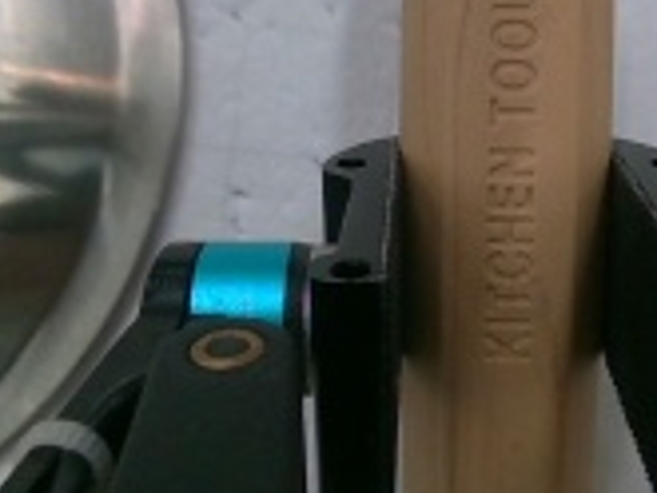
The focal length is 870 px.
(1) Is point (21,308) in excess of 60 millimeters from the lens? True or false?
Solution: True.
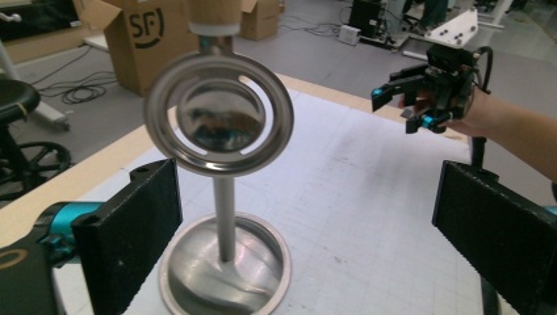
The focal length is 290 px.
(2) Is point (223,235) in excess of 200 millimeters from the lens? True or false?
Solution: True.
